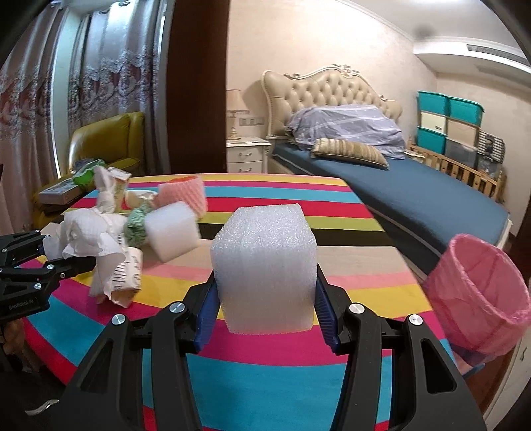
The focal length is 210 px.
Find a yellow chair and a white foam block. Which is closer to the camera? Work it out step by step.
Yellow chair: at (103, 139), depth ≈ 120.7 cm
White foam block: at (264, 265), depth ≈ 9.3 cm
Comparison: 9.3 < 120.7
Closer: white foam block
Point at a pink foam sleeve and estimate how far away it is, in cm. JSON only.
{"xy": [184, 194], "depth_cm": 30.3}
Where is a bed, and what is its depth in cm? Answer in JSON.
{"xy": [398, 186], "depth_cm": 93.4}
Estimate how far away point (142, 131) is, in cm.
145.3
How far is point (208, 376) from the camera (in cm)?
12.1
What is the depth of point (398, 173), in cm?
117.2
